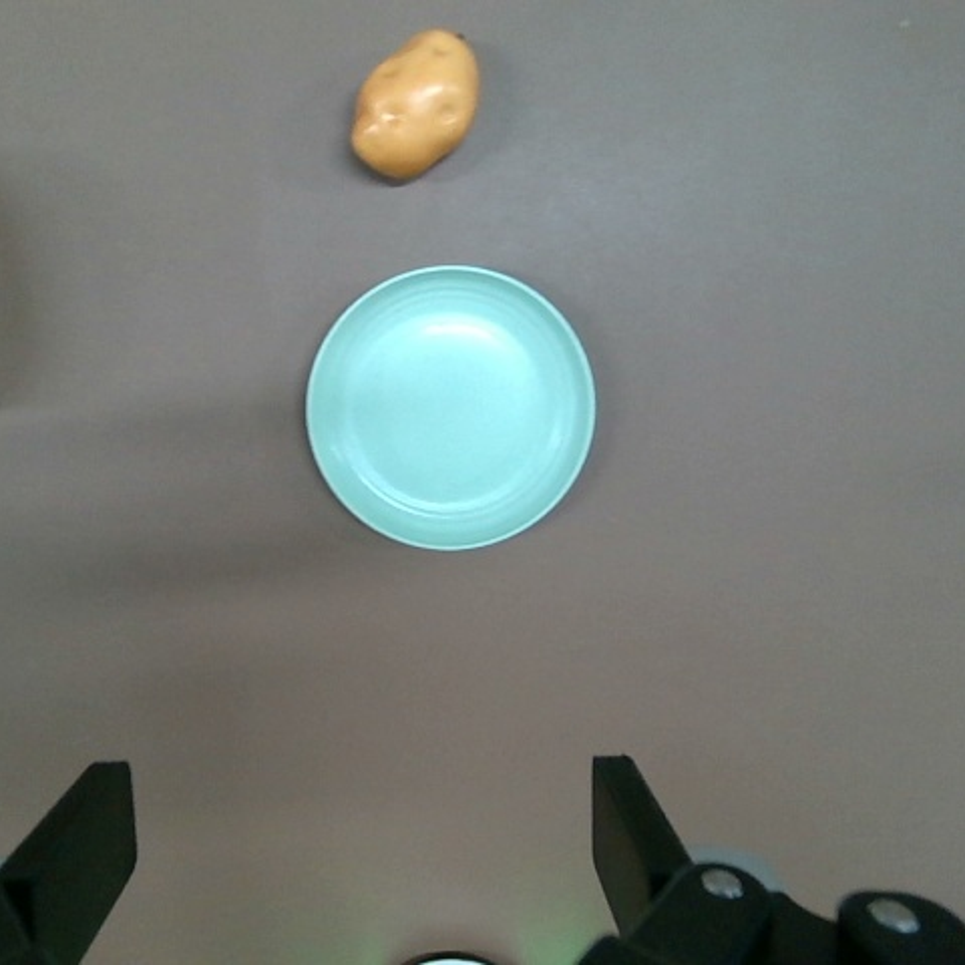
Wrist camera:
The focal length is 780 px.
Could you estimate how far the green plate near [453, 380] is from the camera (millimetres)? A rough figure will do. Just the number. 538
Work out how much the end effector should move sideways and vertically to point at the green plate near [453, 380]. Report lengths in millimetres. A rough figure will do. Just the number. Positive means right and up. (31, 75)
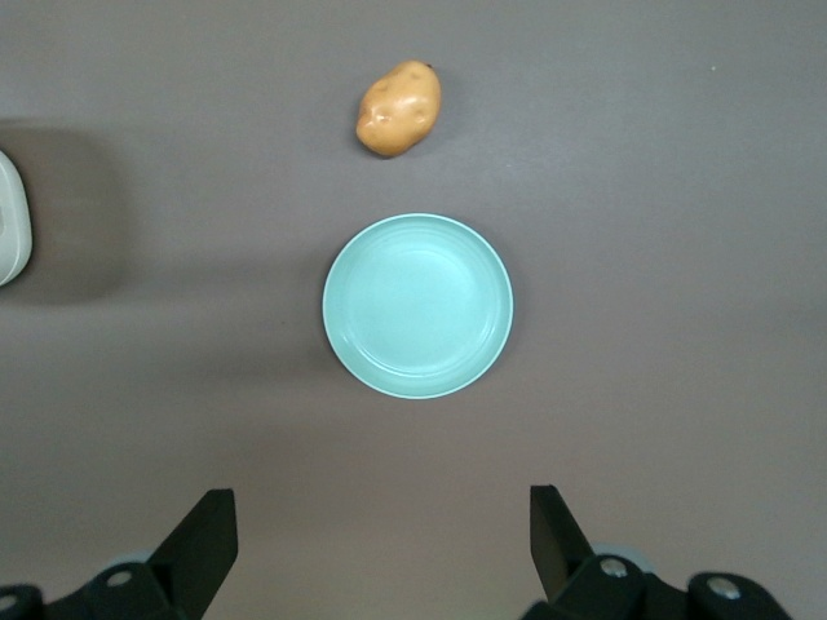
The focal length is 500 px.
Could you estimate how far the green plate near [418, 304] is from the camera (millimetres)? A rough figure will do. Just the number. 525
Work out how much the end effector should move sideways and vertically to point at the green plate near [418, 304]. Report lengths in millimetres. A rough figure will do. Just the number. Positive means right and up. (6, 13)
